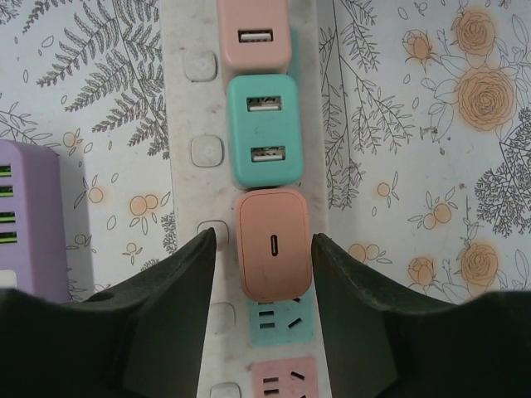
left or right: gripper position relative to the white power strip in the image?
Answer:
Right.
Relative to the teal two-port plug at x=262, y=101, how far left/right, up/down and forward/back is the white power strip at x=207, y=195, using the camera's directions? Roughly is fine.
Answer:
27 millimetres to the left, 34 millimetres down, 42 millimetres forward.
